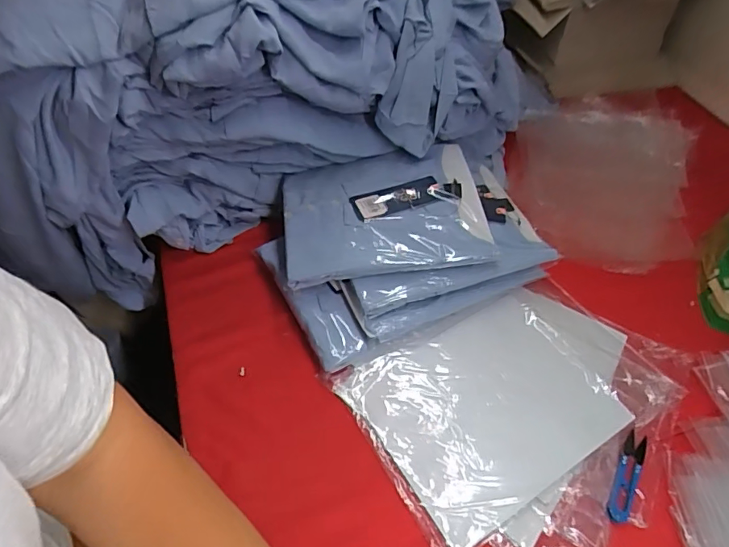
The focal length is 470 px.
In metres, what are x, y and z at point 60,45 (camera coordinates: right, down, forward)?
(-0.311, -0.233, 0.484)

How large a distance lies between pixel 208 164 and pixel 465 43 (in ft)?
1.236

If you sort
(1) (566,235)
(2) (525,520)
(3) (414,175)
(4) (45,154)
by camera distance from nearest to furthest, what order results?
(2) (525,520), (4) (45,154), (3) (414,175), (1) (566,235)

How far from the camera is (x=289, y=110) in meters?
0.611

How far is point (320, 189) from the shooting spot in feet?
2.141

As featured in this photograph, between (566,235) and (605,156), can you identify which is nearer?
(566,235)

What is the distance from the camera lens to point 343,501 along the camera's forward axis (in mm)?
486

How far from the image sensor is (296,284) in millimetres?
566

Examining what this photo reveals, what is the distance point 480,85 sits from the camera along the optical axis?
0.623m

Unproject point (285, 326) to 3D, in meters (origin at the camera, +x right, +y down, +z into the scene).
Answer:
(-0.101, 0.068, 0.610)

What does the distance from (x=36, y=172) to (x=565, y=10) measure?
0.882m

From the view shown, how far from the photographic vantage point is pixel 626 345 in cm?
60.4

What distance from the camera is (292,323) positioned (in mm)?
610

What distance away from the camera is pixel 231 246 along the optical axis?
2.259ft

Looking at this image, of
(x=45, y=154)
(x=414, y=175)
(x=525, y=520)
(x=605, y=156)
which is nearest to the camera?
(x=525, y=520)

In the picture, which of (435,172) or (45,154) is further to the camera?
(435,172)

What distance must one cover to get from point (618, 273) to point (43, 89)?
75.2 centimetres

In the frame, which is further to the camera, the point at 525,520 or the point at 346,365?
the point at 346,365

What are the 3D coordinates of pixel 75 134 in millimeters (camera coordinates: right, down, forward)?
(-323, -155, 528)

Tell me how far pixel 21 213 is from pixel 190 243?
0.209m

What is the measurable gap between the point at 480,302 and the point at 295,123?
0.336 m

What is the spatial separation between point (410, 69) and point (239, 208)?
0.302 meters

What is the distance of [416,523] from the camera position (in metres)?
0.468
